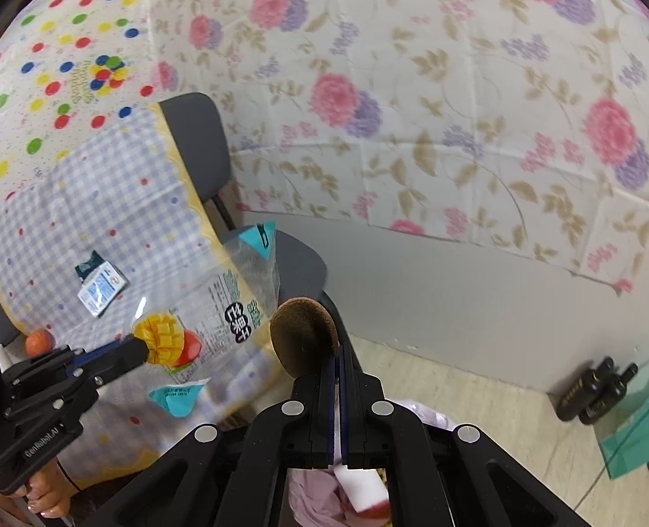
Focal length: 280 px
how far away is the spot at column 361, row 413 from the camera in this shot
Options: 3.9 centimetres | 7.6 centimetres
7.6 centimetres
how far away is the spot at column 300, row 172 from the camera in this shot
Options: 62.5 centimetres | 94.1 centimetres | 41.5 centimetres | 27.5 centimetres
62.5 centimetres
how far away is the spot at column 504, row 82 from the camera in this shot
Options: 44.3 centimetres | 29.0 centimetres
29.0 centimetres
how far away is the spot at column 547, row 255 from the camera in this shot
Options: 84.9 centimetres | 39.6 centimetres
39.6 centimetres
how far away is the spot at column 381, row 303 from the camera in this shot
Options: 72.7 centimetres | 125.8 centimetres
72.7 centimetres
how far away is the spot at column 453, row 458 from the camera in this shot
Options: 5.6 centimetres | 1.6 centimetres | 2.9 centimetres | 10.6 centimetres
5.6 centimetres
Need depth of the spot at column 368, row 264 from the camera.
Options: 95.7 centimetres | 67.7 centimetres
67.7 centimetres
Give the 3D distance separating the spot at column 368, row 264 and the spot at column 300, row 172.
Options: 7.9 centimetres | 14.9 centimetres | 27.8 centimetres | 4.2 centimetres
27.8 centimetres
